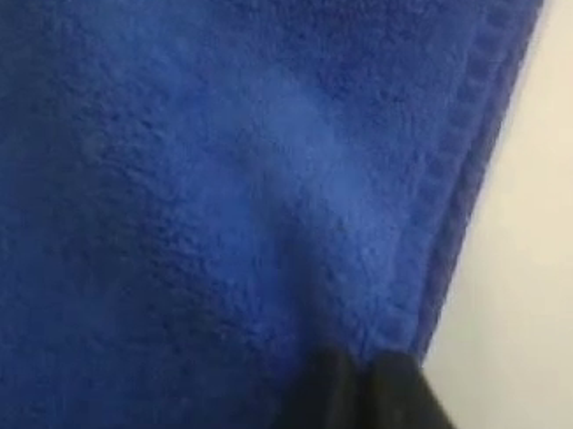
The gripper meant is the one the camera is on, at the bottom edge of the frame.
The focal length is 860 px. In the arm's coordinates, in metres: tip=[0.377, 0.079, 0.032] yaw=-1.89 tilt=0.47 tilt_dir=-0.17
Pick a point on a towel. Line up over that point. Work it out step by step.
Towel: pixel (118, 157)
Going straight down, the gripper lands at: (365, 396)
Error right in the image ≈ -0.040 m
Error up in the image ≈ 0.039 m
Image right, in the arm's axes = (cos(yaw), sin(yaw)) = (cos(-1.89), sin(-1.89)) = (-0.314, -0.949)
Image up, in the arm's axes = (-sin(yaw), cos(yaw)) = (0.949, -0.314)
Move = error right * image right + error up * image up = -0.040 * (-0.314, -0.949) + 0.039 * (0.949, -0.314) = (0.050, 0.026) m
New position = tip + move = (0.377, 0.079) + (0.050, 0.026) = (0.427, 0.105) m
Length of the move = sqrt(0.050^2 + 0.026^2) = 0.056 m
Lined up before the move (within 0.02 m)? 0.056 >= 0.02, so no
